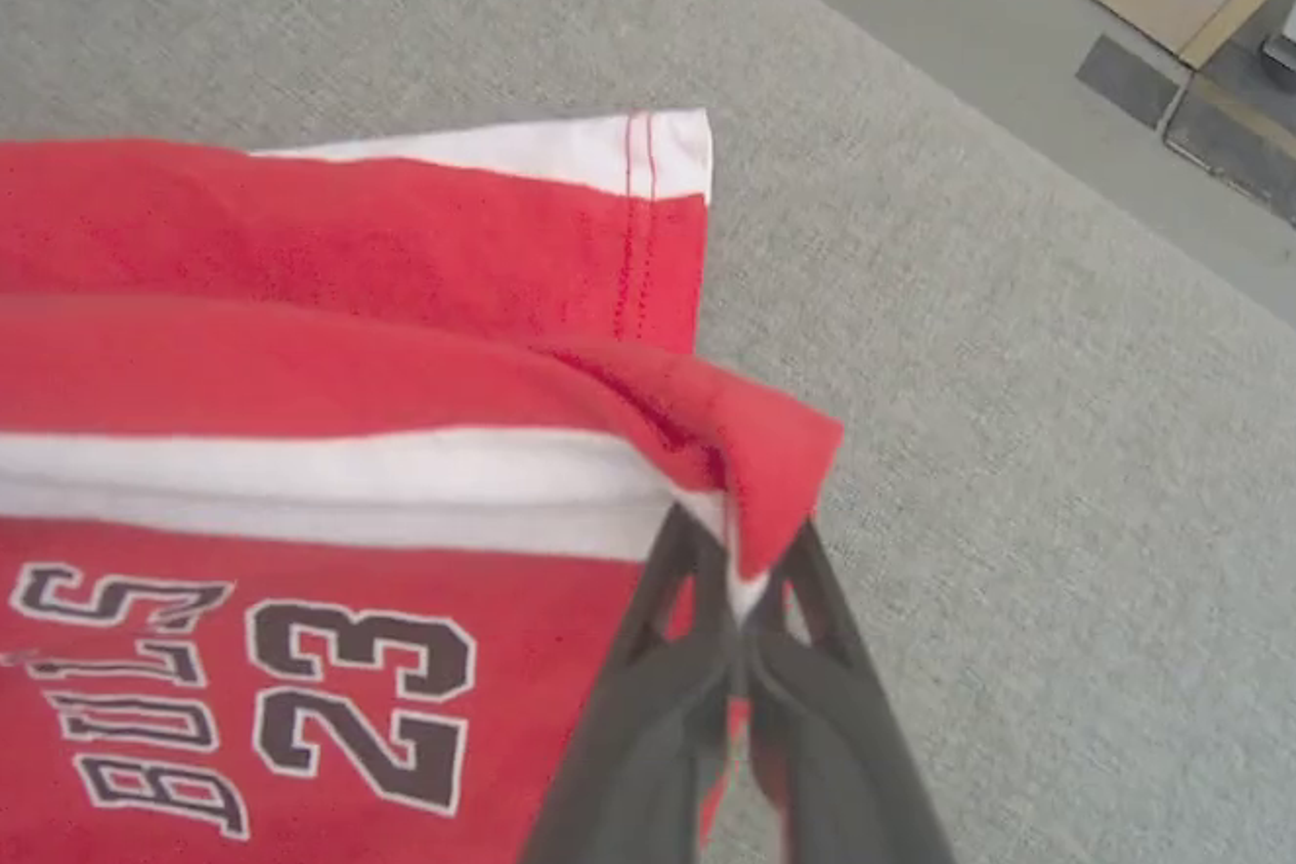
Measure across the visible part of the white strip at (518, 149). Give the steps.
Physical size ≈ 8.8 cm
Edge pixels: (329, 144), (710, 155)
Size in the image = √((710 - 329)² + (155 - 144)²) = 381 px
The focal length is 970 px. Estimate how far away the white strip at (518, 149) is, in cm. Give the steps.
Depth = focal length · physical size / size in the image = 970 · 8.8 / 381 = 22.4 cm
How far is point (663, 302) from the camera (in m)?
0.210
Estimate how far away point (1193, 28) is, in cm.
70.5
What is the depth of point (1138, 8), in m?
0.720
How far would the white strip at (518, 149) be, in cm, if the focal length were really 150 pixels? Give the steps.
Depth = focal length · physical size / size in the image = 150 · 8.8 / 381 = 3.5 cm
